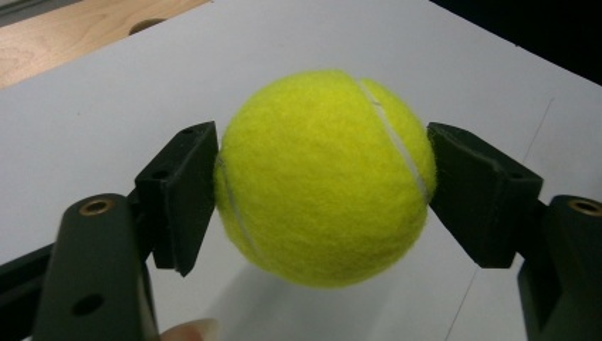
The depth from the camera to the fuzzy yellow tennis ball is 77 mm.
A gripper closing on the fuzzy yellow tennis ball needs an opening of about 62 mm.
